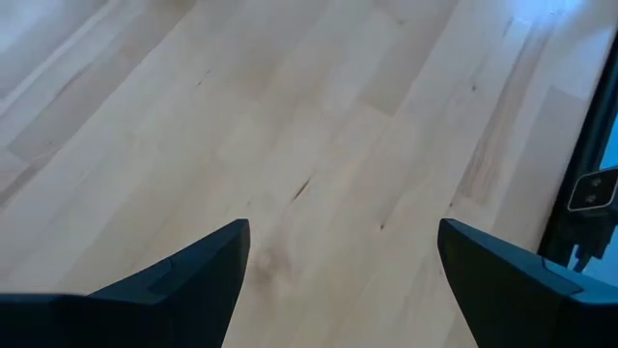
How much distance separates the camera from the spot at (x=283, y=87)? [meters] Maybe 0.351m.
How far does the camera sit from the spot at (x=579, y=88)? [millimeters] 362mm.
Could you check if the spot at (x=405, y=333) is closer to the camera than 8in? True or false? False.
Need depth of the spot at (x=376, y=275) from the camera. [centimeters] Maybe 29.5cm.
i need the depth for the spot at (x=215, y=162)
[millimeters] It's about 324mm away.
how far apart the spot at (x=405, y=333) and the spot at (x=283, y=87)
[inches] The distance is about 11.0in.
